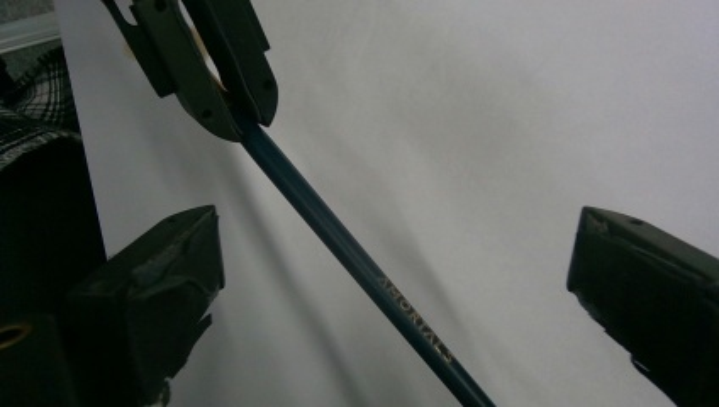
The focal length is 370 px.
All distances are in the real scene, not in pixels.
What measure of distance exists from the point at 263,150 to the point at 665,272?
3.78 inches

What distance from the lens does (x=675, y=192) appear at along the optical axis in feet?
0.57

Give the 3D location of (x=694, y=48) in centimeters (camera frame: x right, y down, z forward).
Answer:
(18.9, -8.7, 20.7)

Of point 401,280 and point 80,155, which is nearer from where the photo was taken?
point 401,280

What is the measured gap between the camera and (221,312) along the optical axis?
0.15m

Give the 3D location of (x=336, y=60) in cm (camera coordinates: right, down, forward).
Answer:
(-1.2, -7.5, 19.4)

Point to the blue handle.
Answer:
(356,255)

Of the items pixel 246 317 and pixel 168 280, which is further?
pixel 246 317

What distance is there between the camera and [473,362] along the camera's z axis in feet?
0.47

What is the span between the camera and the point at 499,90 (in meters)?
0.19

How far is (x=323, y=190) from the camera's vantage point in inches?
6.61

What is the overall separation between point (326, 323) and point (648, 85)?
207mm

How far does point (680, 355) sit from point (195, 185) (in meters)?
0.17

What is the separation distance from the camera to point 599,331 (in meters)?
0.15

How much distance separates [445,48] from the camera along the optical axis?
200 mm

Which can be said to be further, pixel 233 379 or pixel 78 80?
pixel 78 80

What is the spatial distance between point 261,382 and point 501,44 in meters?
0.20

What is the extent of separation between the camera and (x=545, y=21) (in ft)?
0.69
